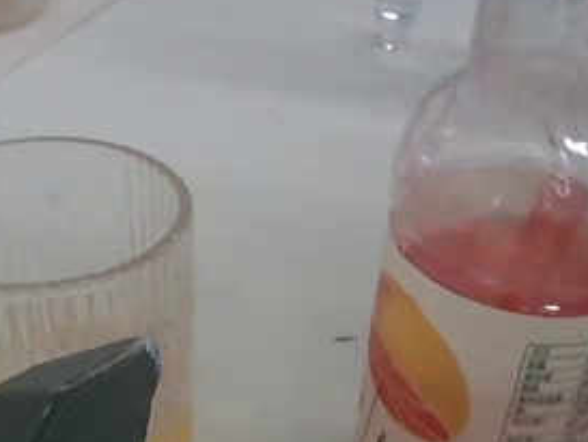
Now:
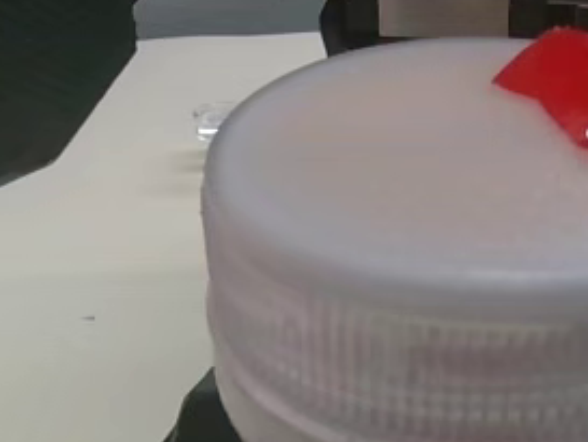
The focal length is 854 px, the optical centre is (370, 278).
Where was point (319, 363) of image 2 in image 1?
out of view
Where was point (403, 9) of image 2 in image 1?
out of view
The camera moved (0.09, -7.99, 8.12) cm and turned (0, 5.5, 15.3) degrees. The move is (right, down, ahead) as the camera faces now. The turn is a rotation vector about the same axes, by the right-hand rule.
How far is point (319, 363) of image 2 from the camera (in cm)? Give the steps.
In image 1: out of view, so can't triangulate
Depth ≈ 5.2 cm
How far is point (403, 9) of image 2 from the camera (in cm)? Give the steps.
In image 1: out of view, so can't triangulate
Depth ≈ 12.1 cm
